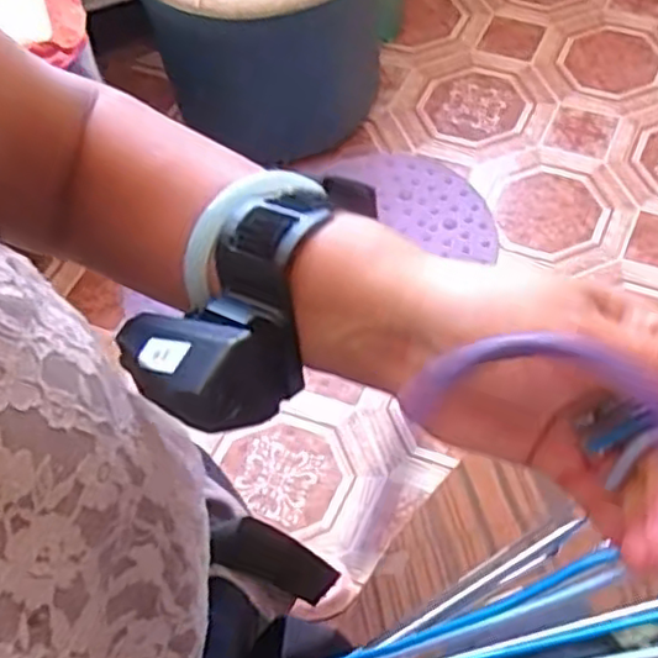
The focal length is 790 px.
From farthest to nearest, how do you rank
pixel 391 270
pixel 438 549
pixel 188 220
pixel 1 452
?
pixel 438 549, pixel 188 220, pixel 391 270, pixel 1 452

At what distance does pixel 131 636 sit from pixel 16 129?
204 mm

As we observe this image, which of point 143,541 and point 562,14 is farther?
point 562,14

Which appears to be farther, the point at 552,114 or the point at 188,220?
the point at 552,114

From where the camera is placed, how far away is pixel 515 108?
1685 mm

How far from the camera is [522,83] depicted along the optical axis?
5.606 feet

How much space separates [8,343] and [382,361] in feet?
0.367

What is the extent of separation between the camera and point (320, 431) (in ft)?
4.487

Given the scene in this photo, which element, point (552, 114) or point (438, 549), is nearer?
point (438, 549)

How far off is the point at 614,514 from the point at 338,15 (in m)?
1.656

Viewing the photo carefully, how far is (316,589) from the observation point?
0.589 metres

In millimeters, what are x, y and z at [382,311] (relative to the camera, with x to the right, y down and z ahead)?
(18, -6, 255)

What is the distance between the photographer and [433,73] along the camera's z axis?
5.718 feet

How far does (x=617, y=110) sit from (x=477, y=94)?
30.3cm

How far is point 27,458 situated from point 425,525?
35.4 centimetres

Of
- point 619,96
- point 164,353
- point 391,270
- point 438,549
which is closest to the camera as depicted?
point 391,270

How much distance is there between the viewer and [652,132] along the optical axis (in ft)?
5.349

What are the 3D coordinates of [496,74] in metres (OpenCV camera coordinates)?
(0.376, -0.562, 1.727)

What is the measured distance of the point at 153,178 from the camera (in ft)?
1.075

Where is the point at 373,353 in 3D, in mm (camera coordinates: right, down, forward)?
(16, 8, 262)

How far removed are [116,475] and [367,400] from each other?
1128 mm

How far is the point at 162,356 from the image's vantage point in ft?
0.933

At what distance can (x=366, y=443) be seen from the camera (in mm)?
1343
